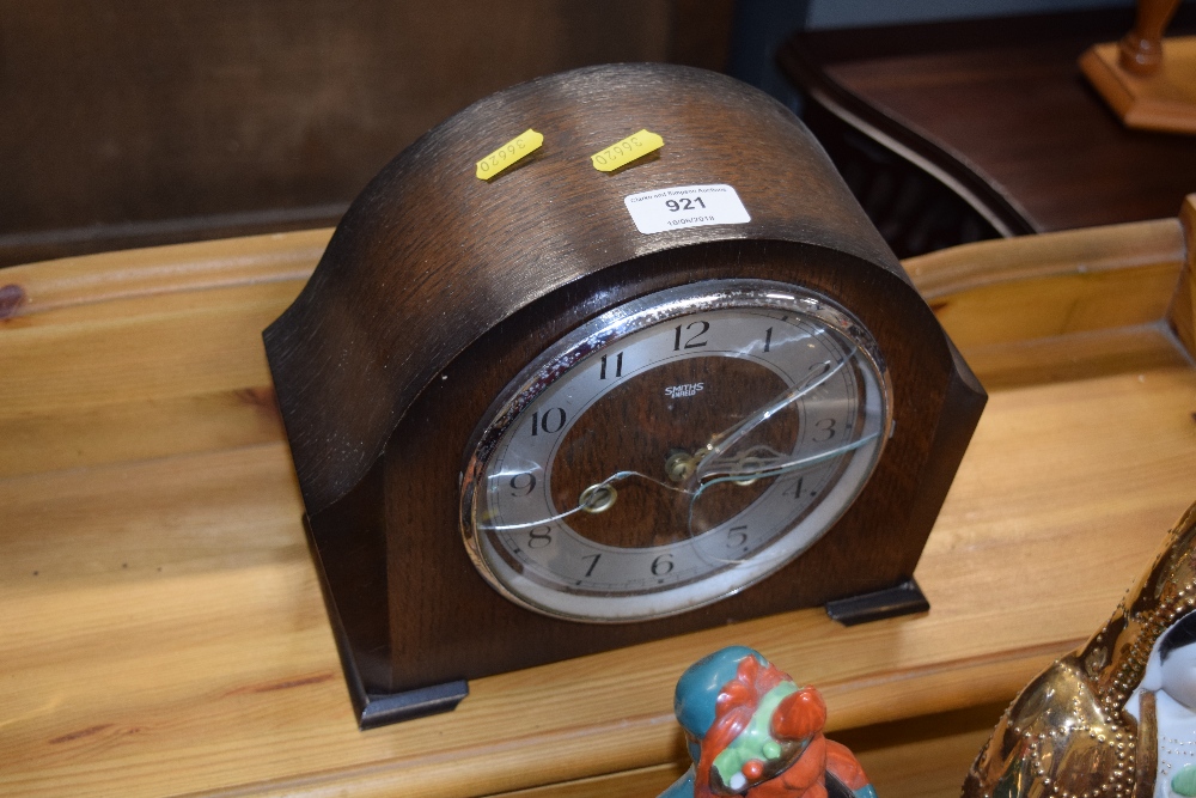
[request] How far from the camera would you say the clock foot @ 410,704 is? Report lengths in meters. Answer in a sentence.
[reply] The clock foot @ 410,704 lies at roughly 0.772 m from the camera.
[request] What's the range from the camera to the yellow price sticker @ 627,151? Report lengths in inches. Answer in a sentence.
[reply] The distance from the camera to the yellow price sticker @ 627,151 is 27.5 in.
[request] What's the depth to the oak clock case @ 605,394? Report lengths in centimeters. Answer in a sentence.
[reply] The depth of the oak clock case @ 605,394 is 69.8 cm.
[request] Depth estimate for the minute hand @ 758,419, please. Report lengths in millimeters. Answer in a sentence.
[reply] Looking through the camera, the minute hand @ 758,419 is about 727 mm away.
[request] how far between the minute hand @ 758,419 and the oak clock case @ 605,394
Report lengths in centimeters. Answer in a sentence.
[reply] The Euclidean distance from the minute hand @ 758,419 to the oak clock case @ 605,394 measures 6.5 cm.
